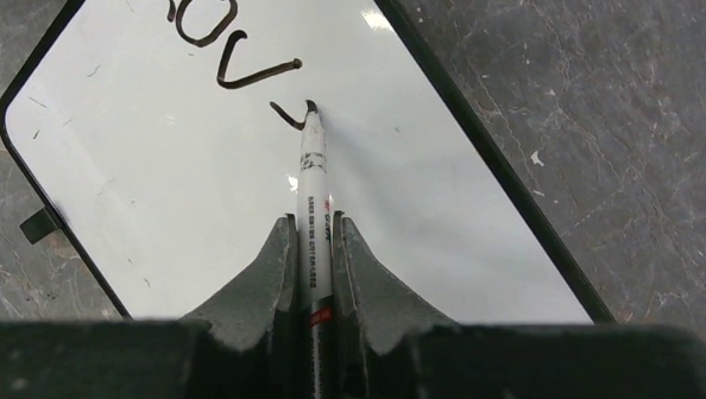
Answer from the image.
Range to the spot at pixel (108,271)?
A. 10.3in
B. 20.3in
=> A
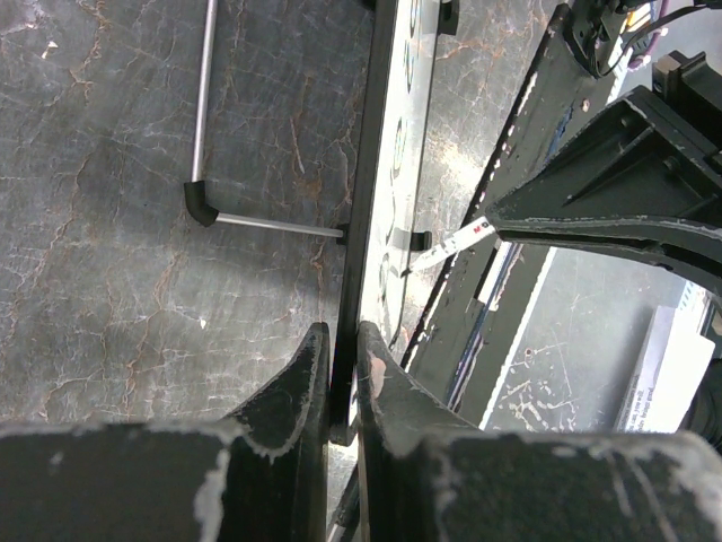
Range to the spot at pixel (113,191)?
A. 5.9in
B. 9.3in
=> B
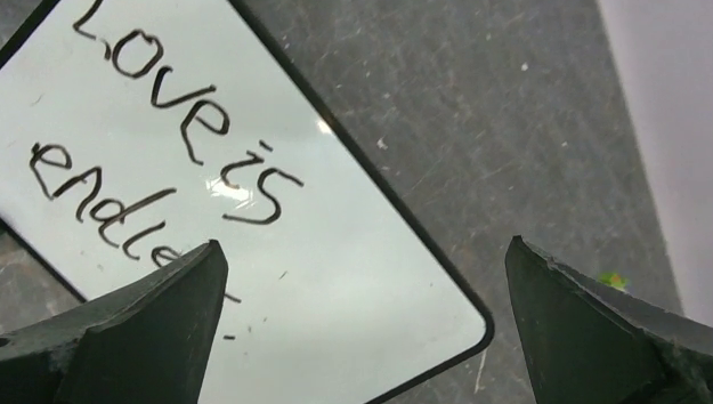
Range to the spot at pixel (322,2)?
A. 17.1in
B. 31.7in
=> A
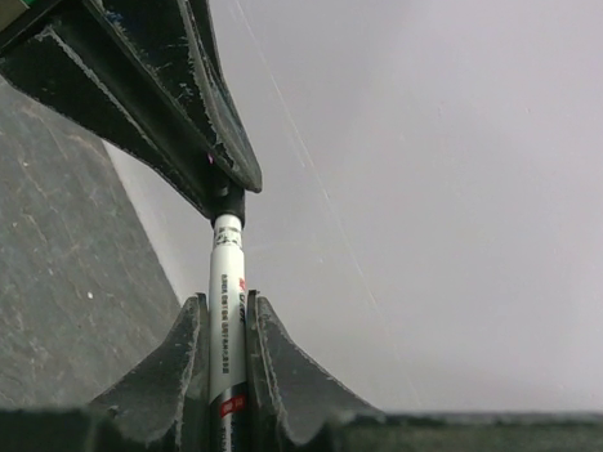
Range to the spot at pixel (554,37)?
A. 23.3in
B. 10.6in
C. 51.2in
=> A
